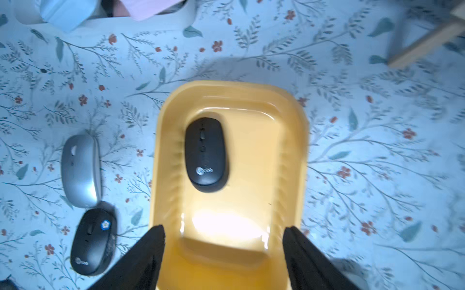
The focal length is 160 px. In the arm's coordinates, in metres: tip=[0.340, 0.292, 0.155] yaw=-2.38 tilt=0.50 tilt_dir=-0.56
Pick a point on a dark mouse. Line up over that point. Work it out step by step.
Dark mouse: pixel (94, 243)
Going straight down, the gripper lands at: (239, 180)
Gap right in the image ~ -0.217 m
Gap up in the image ~ -0.093 m
Image right, in the arm's axes = (cos(yaw), sin(yaw)) = (cos(-2.38), sin(-2.38)) = (-0.724, -0.690)
Image up, in the arm's axes = (-sin(yaw), cos(yaw)) = (0.690, -0.724)
Move = gap right * image right + gap up * image up = -0.217 * (-0.724, -0.690) + (-0.093) * (0.690, -0.724) = (0.093, 0.217) m
Target = tip + move = (0.340, 0.292) + (0.093, 0.217) = (0.433, 0.509) m
Distance to move = sqrt(0.093**2 + 0.217**2) = 0.236 m
Already lined up (within 0.02 m)? 0.236 >= 0.02, so no
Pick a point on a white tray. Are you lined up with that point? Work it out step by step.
White tray: pixel (176, 20)
Going straight down, the gripper lands at: (239, 180)
Gap right in the image ~ -0.089 m
Gap up in the image ~ 0.212 m
Image right, in the arm's axes = (cos(yaw), sin(yaw)) = (cos(-2.38), sin(-2.38)) = (-0.724, -0.690)
Image up, in the arm's axes = (-sin(yaw), cos(yaw)) = (0.690, -0.724)
Move = gap right * image right + gap up * image up = -0.089 * (-0.724, -0.690) + 0.212 * (0.690, -0.724) = (0.211, -0.092) m
Target = tip + move = (0.340, 0.292) + (0.211, -0.092) = (0.551, 0.200) m
Distance to move = sqrt(0.211**2 + (-0.092)**2) = 0.230 m
Lined up (within 0.02 m)? 0.230 >= 0.02, so no
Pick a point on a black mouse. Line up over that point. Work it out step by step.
Black mouse: pixel (204, 147)
Going straight down, the gripper lands at: (239, 180)
Gap right in the image ~ -0.046 m
Gap up in the image ~ 0.046 m
Image right, in the arm's axes = (cos(yaw), sin(yaw)) = (cos(-2.38), sin(-2.38)) = (-0.724, -0.690)
Image up, in the arm's axes = (-sin(yaw), cos(yaw)) = (0.690, -0.724)
Move = gap right * image right + gap up * image up = -0.046 * (-0.724, -0.690) + 0.046 * (0.690, -0.724) = (0.065, -0.002) m
Target = tip + move = (0.340, 0.292) + (0.065, -0.002) = (0.405, 0.290) m
Distance to move = sqrt(0.065**2 + (-0.002)**2) = 0.065 m
Already lined up (within 0.02 m)? 0.065 >= 0.02, so no
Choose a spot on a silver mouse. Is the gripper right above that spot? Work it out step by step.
Silver mouse: pixel (80, 156)
Going straight down, the gripper lands at: (239, 180)
Gap right in the image ~ -0.245 m
Gap up in the image ~ 0.030 m
Image right, in the arm's axes = (cos(yaw), sin(yaw)) = (cos(-2.38), sin(-2.38)) = (-0.724, -0.690)
Image up, in the arm's axes = (-sin(yaw), cos(yaw)) = (0.690, -0.724)
Move = gap right * image right + gap up * image up = -0.245 * (-0.724, -0.690) + 0.030 * (0.690, -0.724) = (0.198, 0.147) m
Target = tip + move = (0.340, 0.292) + (0.198, 0.147) = (0.538, 0.439) m
Distance to move = sqrt(0.198**2 + 0.147**2) = 0.247 m
Lined up (within 0.02 m)? 0.247 >= 0.02, so no
